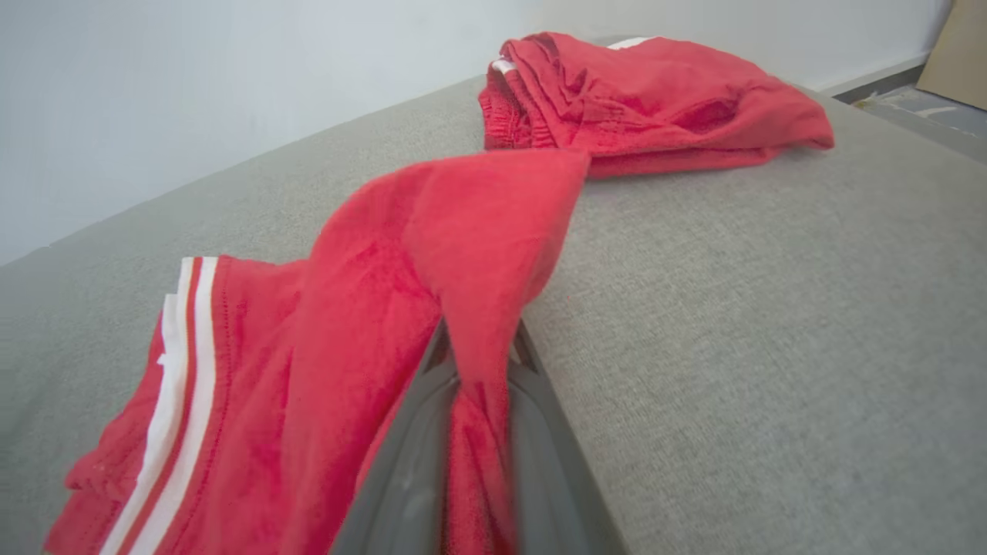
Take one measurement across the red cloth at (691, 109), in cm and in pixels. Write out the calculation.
Real size ≈ 20.1 cm
Edges: (479, 100), (825, 116)
Size in pixels = √((825 − 479)² + (116 − 100)²) = 346 px
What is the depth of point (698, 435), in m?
0.121
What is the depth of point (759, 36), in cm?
60.8
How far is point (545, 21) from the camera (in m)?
0.521
